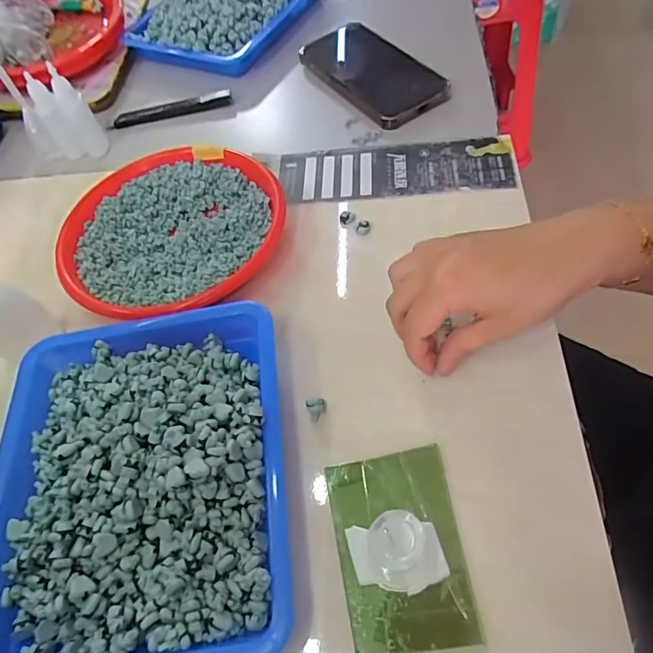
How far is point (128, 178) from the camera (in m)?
0.370
